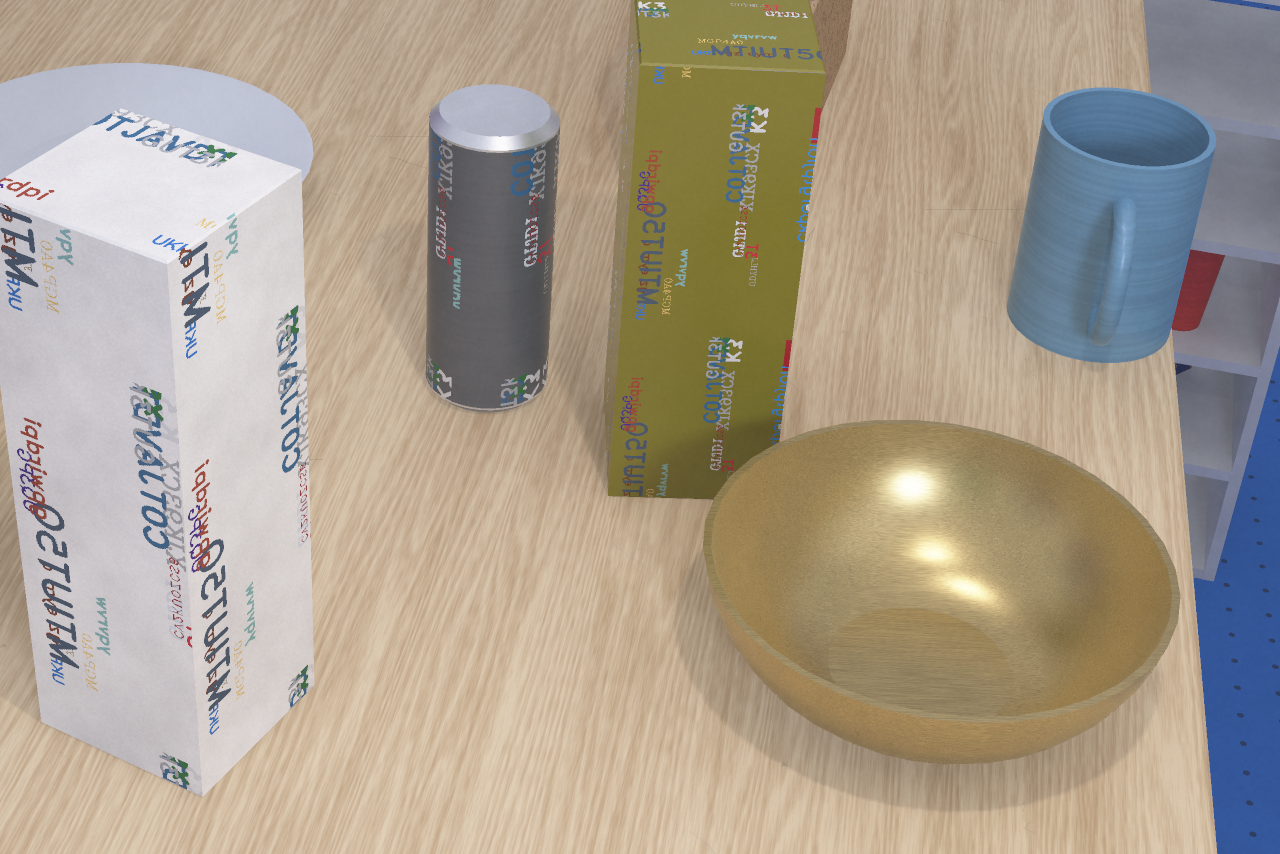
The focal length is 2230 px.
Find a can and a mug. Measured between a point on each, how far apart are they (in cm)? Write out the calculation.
Can: pixel (490, 245), depth ≈ 90.8 cm
Mug: pixel (1109, 223), depth ≈ 98.4 cm
Gap across the image ≈ 26.8 cm
Depth gap = 98.4 - 90.8 = 7.6 cm
Total distance = sqrt(gap across the image^2 + depth gap^2) = sqrt(26.8^2 + 7.6^2) = 27.9 cm
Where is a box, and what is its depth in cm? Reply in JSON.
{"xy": [159, 440], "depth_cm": 68.1}
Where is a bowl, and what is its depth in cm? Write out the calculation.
Position in the image: (938, 588)
Edges: (707, 569), (1178, 616)
Apparent span = sqrt((1178 - 707)^2 + (616 - 569)^2) = 473 px
Real span ≈ 16.8 cm
Depth = focal length * real span / apparent span = 2230 * 16.8 / 473 = 79.2 cm
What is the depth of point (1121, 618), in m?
0.830
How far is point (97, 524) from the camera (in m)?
0.717
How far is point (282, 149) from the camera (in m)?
1.107
